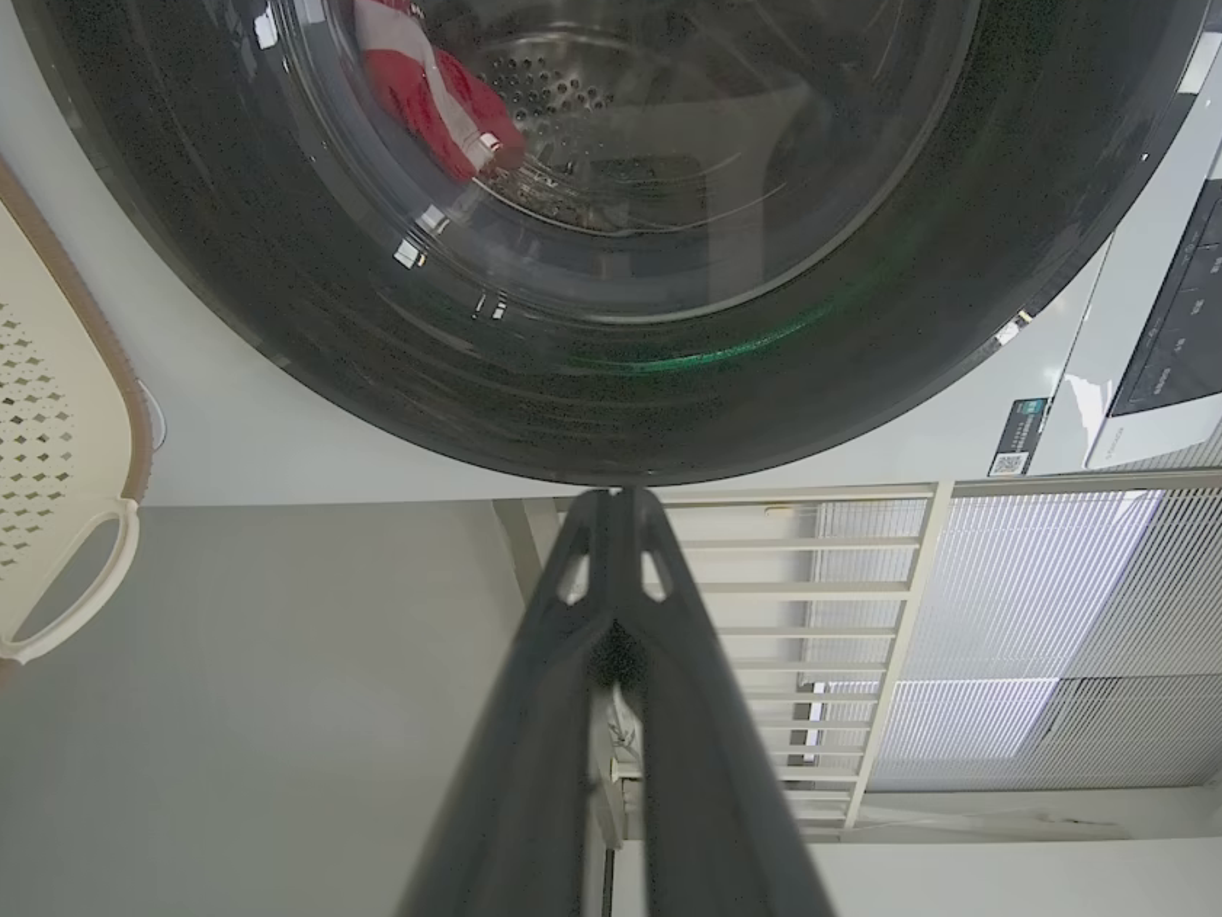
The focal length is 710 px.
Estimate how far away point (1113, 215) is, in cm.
30.6
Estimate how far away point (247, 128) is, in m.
0.336
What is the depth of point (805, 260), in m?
0.381
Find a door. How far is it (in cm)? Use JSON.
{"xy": [265, 263], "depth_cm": 36.1}
